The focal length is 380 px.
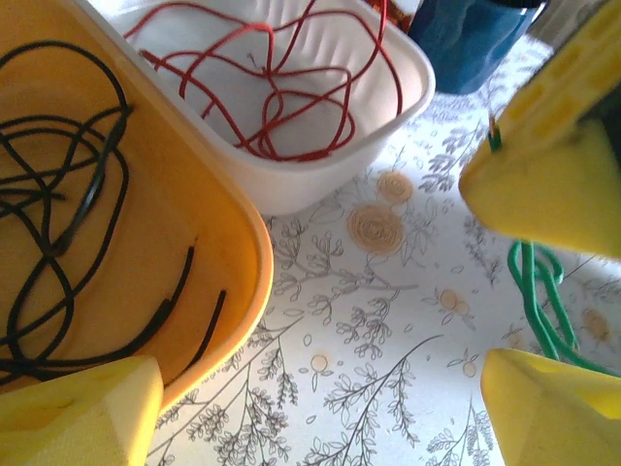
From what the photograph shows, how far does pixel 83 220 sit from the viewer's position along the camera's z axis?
0.21 m

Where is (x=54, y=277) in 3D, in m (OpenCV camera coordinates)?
(-0.134, 0.022, 0.193)

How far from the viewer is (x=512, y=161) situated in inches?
3.41

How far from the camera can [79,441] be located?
0.06m

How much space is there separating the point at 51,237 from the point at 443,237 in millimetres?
239

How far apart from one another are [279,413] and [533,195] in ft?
0.51

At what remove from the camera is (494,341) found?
231mm

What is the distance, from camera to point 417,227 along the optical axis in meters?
0.26

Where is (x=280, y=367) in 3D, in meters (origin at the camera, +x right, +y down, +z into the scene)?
(-0.017, 0.070, 0.198)

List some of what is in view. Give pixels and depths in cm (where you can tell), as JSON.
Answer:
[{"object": "red cable", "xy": [296, 155]}, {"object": "orange bin", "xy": [233, 252], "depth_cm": 19.6}, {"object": "white bin", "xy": [320, 184], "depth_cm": 21.1}, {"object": "black cable", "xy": [92, 194]}]

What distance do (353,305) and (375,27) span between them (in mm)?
189

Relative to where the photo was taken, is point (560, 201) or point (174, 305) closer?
point (560, 201)

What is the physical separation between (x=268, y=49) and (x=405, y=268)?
0.20 meters

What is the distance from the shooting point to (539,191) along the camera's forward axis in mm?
84

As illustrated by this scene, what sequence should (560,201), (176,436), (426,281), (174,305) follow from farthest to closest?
(426,281), (174,305), (176,436), (560,201)

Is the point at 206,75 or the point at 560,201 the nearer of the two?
the point at 560,201

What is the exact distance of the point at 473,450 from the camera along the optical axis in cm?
19.7

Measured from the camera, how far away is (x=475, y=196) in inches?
3.92
